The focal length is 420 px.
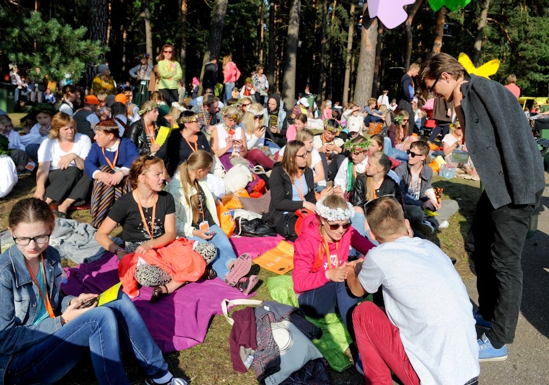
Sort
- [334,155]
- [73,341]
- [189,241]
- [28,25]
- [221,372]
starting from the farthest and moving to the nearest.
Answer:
[334,155], [28,25], [189,241], [221,372], [73,341]

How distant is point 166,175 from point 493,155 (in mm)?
2941

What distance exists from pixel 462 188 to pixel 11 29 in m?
7.67

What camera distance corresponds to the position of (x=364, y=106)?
495 inches

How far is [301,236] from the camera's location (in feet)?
11.6

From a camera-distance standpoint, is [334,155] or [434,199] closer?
[434,199]

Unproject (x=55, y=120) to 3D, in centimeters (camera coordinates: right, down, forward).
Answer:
(-289, -95, 557)

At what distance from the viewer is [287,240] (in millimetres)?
5277

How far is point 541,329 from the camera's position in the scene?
11.9ft

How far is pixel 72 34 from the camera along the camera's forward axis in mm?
5340

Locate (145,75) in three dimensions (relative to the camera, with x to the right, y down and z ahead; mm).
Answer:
(-3577, -3247, 11734)

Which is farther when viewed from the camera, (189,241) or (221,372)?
(189,241)

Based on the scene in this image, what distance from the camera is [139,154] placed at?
5.98 metres

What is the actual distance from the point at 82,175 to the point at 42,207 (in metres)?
3.43

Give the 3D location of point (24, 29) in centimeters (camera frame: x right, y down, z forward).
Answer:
(-298, -194, 503)

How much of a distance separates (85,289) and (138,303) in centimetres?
60

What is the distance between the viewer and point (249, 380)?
292cm

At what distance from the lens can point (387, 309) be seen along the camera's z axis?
2.58 m

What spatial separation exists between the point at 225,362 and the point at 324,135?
562 cm

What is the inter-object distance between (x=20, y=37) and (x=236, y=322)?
4.36 meters

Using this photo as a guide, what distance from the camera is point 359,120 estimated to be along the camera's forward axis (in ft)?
36.7

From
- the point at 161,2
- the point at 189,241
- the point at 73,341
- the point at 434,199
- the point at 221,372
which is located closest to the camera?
the point at 73,341
